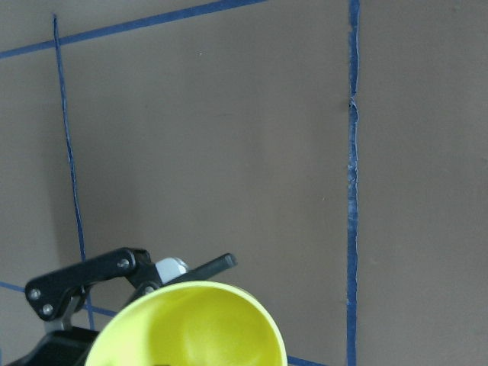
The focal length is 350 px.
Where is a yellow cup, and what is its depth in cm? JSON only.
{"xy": [197, 323], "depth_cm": 19.3}
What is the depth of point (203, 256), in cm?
43.7
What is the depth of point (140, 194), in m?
0.47
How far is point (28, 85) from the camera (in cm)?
52.7
